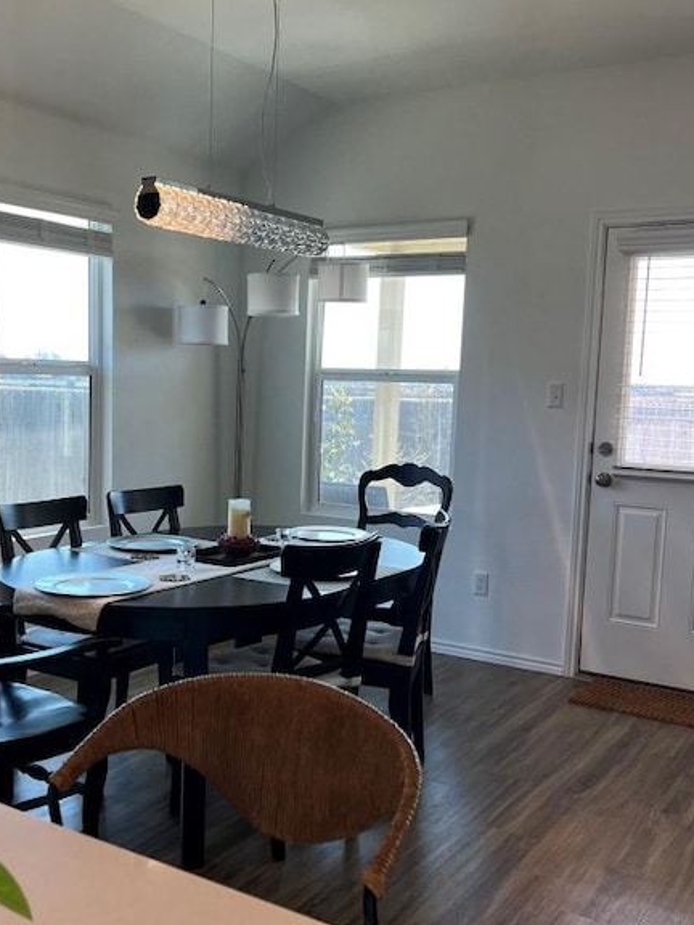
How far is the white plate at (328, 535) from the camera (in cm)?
375.7
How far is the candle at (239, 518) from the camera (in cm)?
348.8
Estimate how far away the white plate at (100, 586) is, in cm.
288.1
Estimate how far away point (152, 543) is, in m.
3.57
